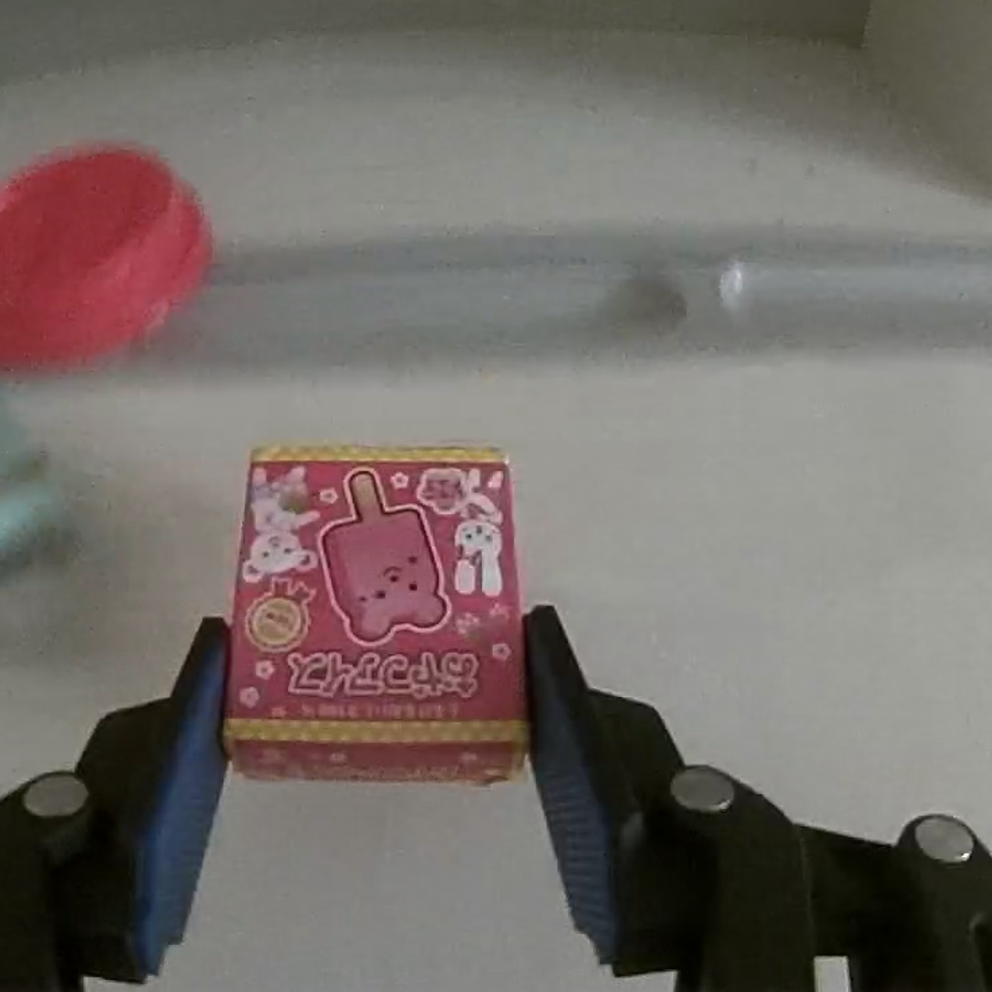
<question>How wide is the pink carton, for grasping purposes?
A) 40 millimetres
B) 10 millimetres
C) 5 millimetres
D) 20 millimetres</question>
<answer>A)</answer>
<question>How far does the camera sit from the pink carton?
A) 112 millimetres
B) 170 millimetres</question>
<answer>A)</answer>
